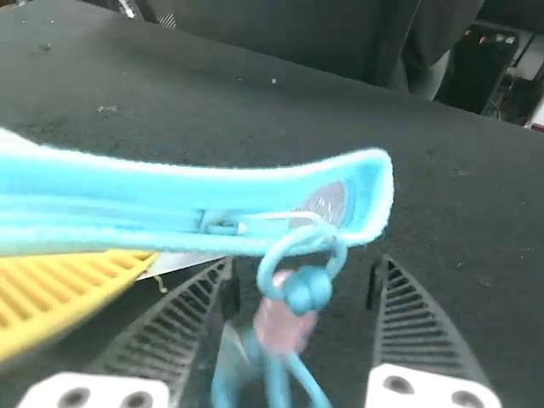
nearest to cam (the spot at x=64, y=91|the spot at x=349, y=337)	The spot at x=349, y=337.
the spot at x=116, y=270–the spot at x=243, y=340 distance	14 cm.
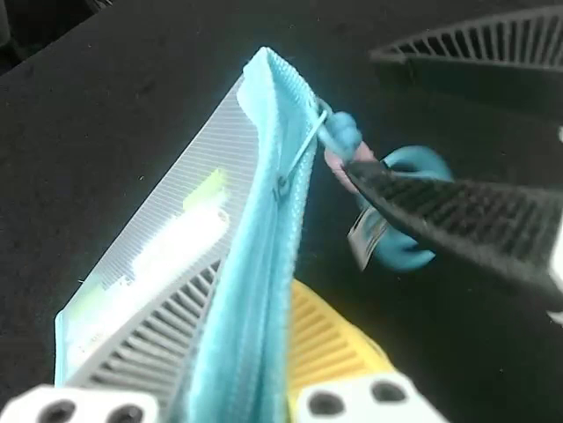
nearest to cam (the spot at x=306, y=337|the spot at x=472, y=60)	The spot at x=306, y=337.
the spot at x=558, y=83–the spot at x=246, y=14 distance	32 cm.
